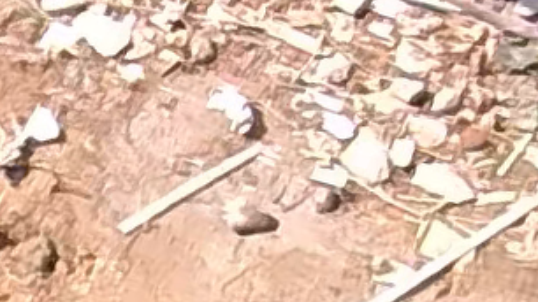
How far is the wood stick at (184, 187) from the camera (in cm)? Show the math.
Endpoints: (119, 231), (261, 145)
Real size ≈ 19.1 cm
Size in the image = √((261 - 119)² + (231 - 145)²) = 166 px
Focal length ≈ 990 px
Depth = focal length × real size / size in the image = 990 × 19.1 / 166 = 113.9 cm
